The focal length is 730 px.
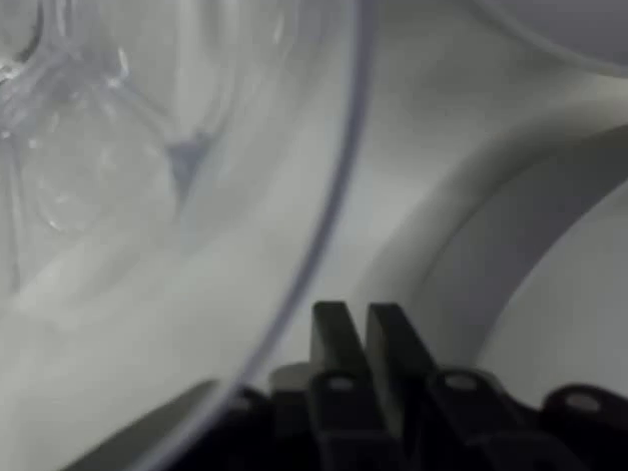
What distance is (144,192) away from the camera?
7.90 inches

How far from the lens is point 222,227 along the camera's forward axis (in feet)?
0.689

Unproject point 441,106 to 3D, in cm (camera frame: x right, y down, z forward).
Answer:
(3.9, -4.0, 23.9)

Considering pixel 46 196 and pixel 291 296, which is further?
pixel 291 296

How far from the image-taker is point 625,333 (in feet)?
0.980

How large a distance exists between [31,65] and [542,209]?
0.139 m

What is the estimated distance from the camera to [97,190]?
0.198 metres

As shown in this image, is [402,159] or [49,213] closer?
[49,213]

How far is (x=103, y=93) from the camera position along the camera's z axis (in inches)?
7.53

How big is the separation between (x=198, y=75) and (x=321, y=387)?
10.1 centimetres

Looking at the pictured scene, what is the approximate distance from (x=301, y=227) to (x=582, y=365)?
0.451 feet

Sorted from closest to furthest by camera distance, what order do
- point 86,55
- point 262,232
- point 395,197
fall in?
point 86,55 → point 262,232 → point 395,197

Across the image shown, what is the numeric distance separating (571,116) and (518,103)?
0.071 ft

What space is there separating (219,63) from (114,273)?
2.56 inches

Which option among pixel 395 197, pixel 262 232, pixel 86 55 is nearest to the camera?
pixel 86 55

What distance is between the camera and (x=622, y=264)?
0.284 metres

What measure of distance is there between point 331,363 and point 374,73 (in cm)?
11.4

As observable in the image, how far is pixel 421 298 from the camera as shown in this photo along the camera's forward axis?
0.235 metres

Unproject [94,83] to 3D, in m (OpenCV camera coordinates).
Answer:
(-0.058, -0.040, 0.190)

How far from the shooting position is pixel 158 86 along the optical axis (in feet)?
0.632

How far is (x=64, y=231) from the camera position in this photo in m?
0.200

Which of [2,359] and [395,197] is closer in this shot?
[2,359]

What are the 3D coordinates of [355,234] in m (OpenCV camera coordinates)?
(0.013, 0.000, 0.243)
